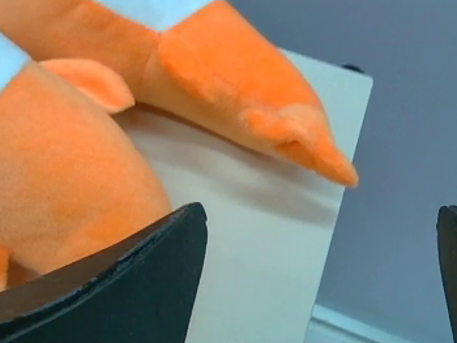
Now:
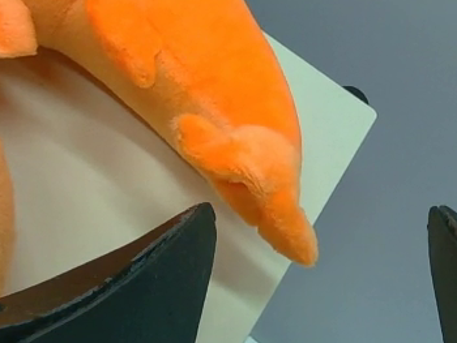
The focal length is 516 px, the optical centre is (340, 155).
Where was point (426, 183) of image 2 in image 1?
[433, 125]
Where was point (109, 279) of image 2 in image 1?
on the gripper
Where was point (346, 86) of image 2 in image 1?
[345, 66]
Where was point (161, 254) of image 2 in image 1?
on the gripper
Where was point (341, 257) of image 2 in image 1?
[385, 212]
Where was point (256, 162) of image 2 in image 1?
[300, 124]
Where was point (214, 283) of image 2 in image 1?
[295, 221]
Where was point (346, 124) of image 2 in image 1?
[352, 93]
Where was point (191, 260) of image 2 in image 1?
on the gripper
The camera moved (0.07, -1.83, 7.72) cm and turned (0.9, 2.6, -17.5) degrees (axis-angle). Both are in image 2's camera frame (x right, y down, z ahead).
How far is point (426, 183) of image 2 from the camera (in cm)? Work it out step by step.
Match in image 1: (433, 125)
Lens distortion: small
Without the rotation = (433, 125) rotated by (-0.9, -2.6, 17.5) degrees = (413, 159)
Shift in y = 159 - 183 = -24 px
Pixels from centre = 159 - 155 = 4 px
Depth = (focal length * move down - pixels from centre * move ahead) / shift = (516 * (-1.83) - 4 * 7.72) / (-24) = (-944.28 - 30.88) / (-24) = -975.16 / (-24) = 40.6 cm
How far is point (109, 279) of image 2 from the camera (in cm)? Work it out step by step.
Match in image 1: it moves with the camera, so can't triangulate
Depth by eye ≈ 8.9 cm
